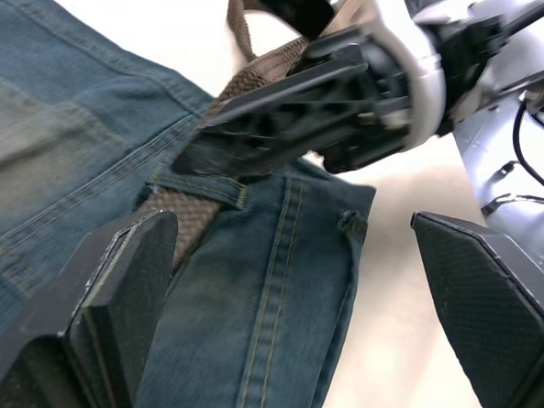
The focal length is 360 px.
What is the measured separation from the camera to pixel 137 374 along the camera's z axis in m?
0.070

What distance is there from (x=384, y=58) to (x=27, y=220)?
0.206 metres

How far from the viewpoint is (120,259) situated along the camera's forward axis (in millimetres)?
67

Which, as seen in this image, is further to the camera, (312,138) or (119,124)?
(119,124)

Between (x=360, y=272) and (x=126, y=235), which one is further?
(x=360, y=272)

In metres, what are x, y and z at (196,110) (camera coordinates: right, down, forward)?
(-0.059, -0.073, 0.283)

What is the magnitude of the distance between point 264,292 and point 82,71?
0.233 m

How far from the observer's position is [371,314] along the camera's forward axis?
22.2cm

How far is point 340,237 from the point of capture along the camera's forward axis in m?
0.236

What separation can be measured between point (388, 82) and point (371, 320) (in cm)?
14.2

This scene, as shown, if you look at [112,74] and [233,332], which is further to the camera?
[112,74]

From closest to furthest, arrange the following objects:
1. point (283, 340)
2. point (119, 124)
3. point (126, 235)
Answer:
point (126, 235)
point (283, 340)
point (119, 124)

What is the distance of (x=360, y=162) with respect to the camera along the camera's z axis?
172 mm

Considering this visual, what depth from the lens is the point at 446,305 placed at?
86 mm

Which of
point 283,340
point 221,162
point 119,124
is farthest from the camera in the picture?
point 119,124

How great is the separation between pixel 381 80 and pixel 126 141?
18.5cm

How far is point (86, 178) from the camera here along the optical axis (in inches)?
9.09

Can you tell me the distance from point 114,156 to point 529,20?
242 millimetres

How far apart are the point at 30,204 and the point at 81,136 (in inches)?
2.44

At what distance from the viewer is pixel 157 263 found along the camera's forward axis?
3.33 inches

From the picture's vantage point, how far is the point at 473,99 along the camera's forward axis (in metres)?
0.173

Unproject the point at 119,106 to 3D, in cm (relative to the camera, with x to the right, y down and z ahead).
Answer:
(-11.6, -7.4, 27.6)

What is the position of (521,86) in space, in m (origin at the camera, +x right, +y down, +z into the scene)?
(0.127, -0.060, 0.181)
